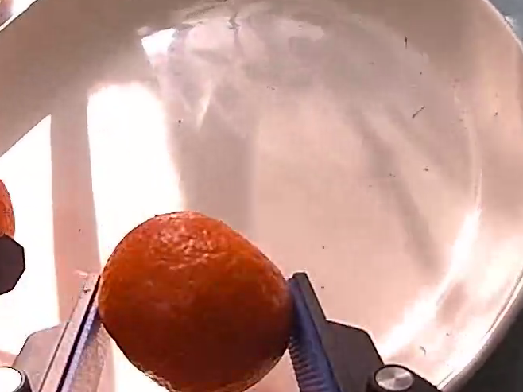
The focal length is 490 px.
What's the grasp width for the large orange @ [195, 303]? ~43 millimetres
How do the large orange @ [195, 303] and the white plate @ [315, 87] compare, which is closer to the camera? the large orange
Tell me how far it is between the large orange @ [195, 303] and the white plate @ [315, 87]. ~126 millimetres
